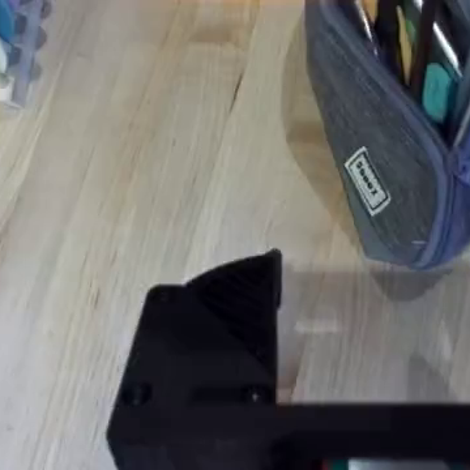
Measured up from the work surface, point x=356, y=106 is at six centimetres.
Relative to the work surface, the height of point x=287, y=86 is zero centimetres.
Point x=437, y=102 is three centimetres above the work surface.
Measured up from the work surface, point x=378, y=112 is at seven centimetres.
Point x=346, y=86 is six centimetres above the work surface.
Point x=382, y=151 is six centimetres above the work surface.
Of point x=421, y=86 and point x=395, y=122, point x=421, y=86 is lower.
